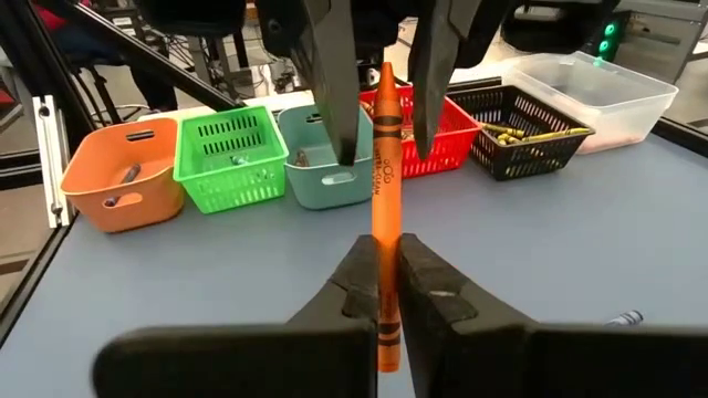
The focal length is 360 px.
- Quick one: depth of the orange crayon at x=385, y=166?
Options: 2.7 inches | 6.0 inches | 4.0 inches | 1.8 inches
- 4.0 inches
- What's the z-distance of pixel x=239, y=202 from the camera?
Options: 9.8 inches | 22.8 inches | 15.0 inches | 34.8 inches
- 15.0 inches
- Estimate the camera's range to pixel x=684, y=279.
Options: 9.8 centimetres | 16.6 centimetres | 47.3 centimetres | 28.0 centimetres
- 28.0 centimetres
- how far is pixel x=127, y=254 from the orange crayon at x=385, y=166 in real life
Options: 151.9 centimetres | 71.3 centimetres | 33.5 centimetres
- 33.5 centimetres
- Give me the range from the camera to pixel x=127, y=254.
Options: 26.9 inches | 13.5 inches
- 13.5 inches
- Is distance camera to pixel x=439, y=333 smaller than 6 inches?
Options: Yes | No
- Yes
